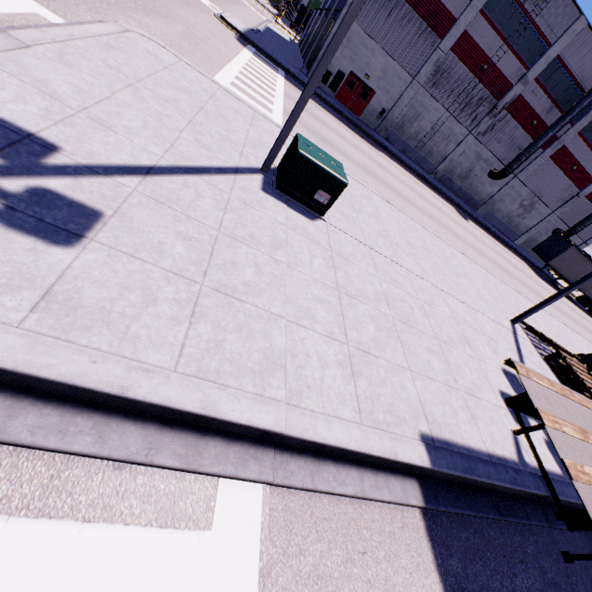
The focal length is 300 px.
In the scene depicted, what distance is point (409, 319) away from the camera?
6.52 meters

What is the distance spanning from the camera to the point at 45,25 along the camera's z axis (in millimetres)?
6104

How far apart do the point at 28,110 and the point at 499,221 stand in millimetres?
43482

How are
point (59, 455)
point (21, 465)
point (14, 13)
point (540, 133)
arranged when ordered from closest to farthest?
point (21, 465) → point (59, 455) → point (14, 13) → point (540, 133)

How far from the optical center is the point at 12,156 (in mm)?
3365

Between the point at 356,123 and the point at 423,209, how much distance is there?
37.6 feet

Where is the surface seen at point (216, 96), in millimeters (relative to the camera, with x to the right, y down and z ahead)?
(-2346, -5859, 8723)

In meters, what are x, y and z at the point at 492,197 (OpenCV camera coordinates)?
(22.29, -11.21, 33.87)

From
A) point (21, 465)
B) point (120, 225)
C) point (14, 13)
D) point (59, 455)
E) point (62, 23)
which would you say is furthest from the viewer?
point (62, 23)

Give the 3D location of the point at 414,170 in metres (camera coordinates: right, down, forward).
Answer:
(10.74, -11.43, 27.11)

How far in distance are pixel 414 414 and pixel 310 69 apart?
97.7ft

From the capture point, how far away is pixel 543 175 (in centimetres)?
3241

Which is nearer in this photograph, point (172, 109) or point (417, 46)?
point (172, 109)

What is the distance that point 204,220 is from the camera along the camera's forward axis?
4.62 metres

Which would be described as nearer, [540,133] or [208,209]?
[208,209]

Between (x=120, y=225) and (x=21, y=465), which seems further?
(x=120, y=225)

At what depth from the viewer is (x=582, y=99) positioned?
26211mm

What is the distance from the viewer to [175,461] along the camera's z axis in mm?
2553

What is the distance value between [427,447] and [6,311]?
4.93 metres

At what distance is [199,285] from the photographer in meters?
3.70

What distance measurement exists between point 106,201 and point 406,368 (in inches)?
204

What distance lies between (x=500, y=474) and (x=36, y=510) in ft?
19.2

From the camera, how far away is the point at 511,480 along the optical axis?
478 centimetres
